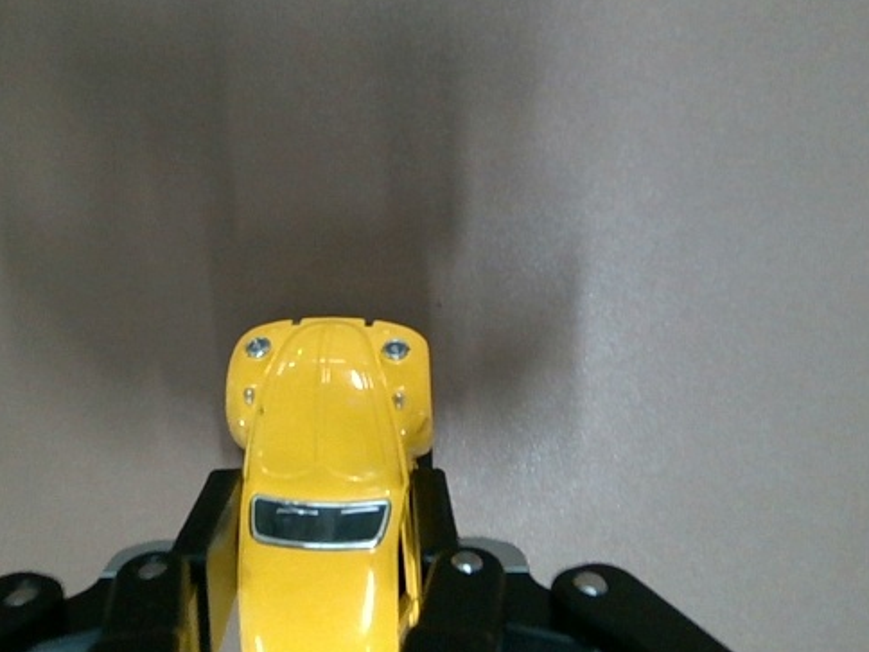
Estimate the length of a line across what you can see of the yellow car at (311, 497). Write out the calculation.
True size ≈ 3.3 cm
Opposite edges: (243, 497), (406, 497)
Apparent size = 406 − 243 = 163 px
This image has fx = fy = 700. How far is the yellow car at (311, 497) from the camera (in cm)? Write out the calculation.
Distance from the camera = focal length × true size ÷ apparent size = 700 × 3.3 ÷ 163 = 14.2 cm
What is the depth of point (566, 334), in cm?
16.7
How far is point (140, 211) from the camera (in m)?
0.17
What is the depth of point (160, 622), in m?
0.10
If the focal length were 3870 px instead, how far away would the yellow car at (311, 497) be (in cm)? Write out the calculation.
Distance from the camera = focal length × true size ÷ apparent size = 3870 × 3.3 ÷ 163 = 78.3 cm
